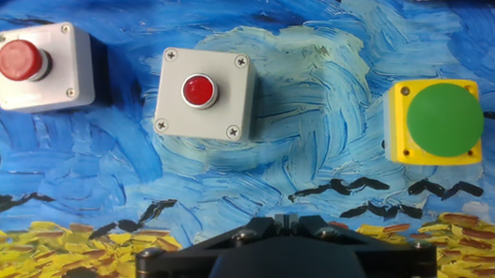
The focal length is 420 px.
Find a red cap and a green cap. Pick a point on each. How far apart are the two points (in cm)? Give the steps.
Red cap: at (19, 58), depth ~ 35.0 cm
Green cap: at (444, 119), depth ~ 34.3 cm
Difference in the image plane ~ 35.1 cm
Depth difference = 35.0 - 34.3 = 0.7 cm
Total distance = sqrt(difference in the image plane**2 + depth difference**2) = sqrt(35.1**2 + 0.7**2) = 35.1 cm
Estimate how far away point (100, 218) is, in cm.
42.4
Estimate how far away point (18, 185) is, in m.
0.431
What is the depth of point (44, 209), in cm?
42.7
